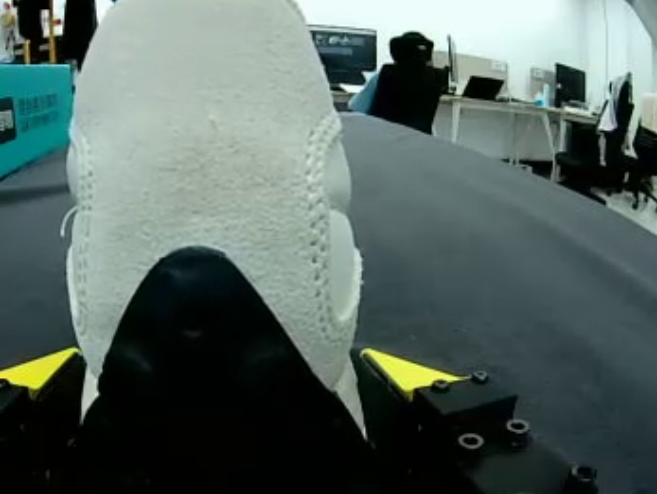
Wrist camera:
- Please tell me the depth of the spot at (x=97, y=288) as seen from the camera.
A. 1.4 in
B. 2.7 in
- B.
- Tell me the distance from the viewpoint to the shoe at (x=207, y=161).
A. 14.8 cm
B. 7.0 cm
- B.
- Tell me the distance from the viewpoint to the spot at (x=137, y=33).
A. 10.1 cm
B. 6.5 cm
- B.
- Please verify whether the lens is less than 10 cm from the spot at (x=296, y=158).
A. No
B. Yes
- B.
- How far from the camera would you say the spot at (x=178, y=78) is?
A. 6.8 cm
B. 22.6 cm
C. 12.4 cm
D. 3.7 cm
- A.
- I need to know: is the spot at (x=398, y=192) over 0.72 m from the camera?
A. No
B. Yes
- A.
